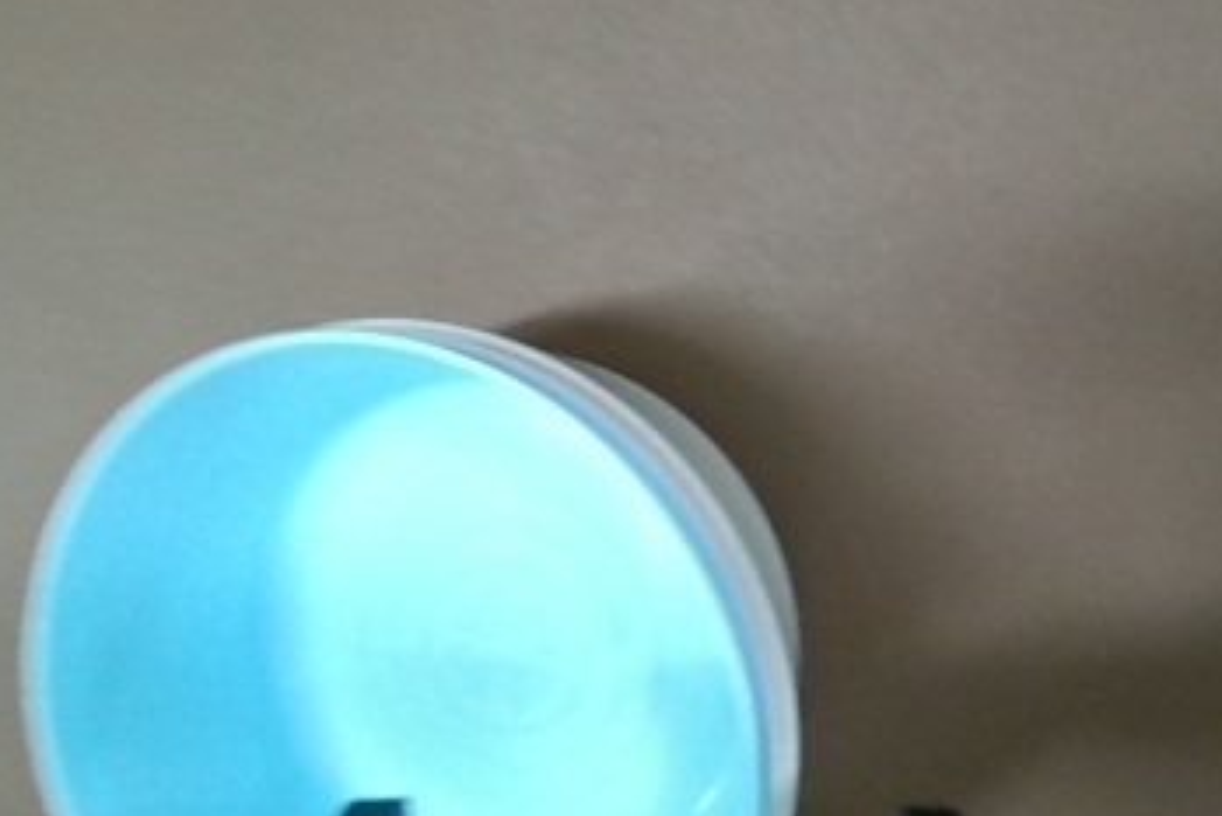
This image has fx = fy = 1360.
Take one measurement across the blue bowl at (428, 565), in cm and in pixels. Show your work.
Actual span ≈ 12.0 cm
Opposite edges: (29, 726), (796, 726)
Span in the image = 796 - 29 = 767 px
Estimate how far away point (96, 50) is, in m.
0.267
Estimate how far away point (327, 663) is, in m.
0.244
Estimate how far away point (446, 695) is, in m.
0.240
